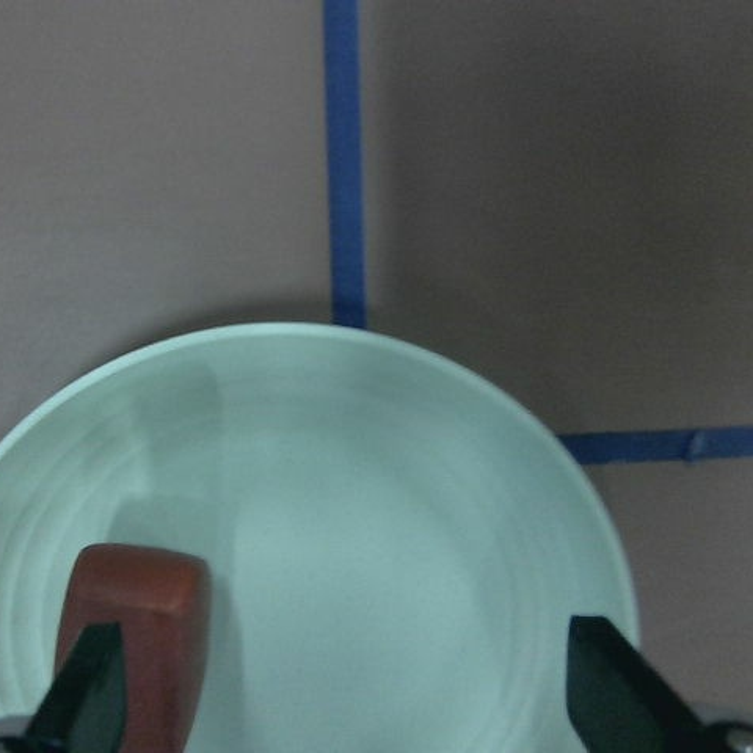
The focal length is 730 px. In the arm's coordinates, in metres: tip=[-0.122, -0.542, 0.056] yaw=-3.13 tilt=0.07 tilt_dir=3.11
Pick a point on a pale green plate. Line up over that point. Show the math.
Pale green plate: pixel (402, 540)
Where the gripper would land: (313, 549)
Gap right in the picture: about 0.026 m
Gap up in the picture: about 0.002 m
Picture right, in the arm's axes = (cos(yaw), sin(yaw)) = (cos(-3.13), sin(-3.13)) = (-1.000, -0.012)
Picture up, in the arm's axes = (-sin(yaw), cos(yaw)) = (0.012, -1.000)
Move = gap right * picture right + gap up * picture up = 0.026 * (-1.000, -0.012) + 0.002 * (0.012, -1.000) = (-0.026, -0.002) m
Goal = tip + move = (-0.122, -0.542) + (-0.026, -0.002) = (-0.148, -0.544) m
Length of the move = sqrt((-0.026)^2 + (-0.002)^2) = 0.026 m
Lined up already (within 0.02 m)? 0.026 >= 0.02, so no
